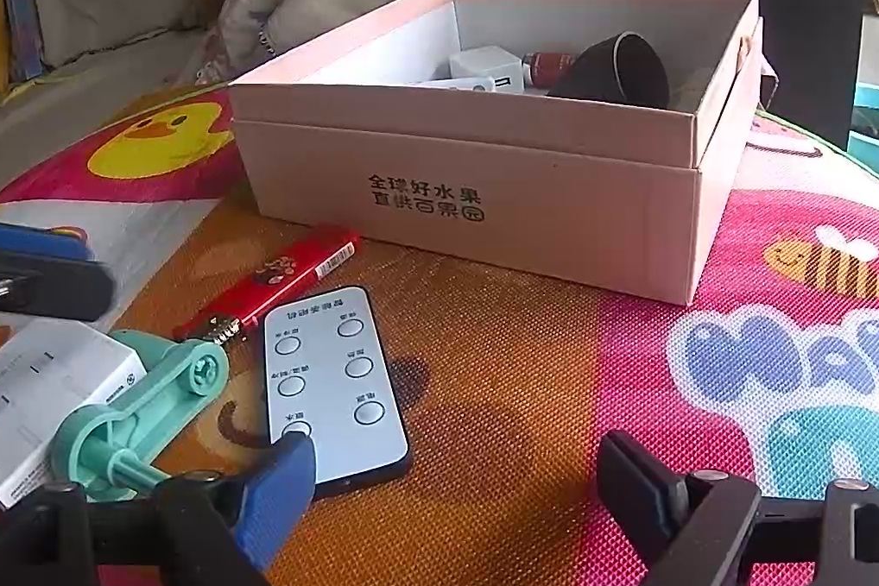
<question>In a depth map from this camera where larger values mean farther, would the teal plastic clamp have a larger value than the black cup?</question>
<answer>No</answer>
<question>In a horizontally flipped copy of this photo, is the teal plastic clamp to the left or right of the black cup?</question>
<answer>Right</answer>
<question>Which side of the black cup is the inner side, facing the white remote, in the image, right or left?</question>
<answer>Left</answer>
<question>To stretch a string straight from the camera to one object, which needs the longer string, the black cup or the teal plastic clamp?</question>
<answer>The black cup</answer>
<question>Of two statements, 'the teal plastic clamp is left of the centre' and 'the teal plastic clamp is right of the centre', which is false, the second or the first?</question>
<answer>The second</answer>
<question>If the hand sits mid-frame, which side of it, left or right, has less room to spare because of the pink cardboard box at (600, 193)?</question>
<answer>Right</answer>
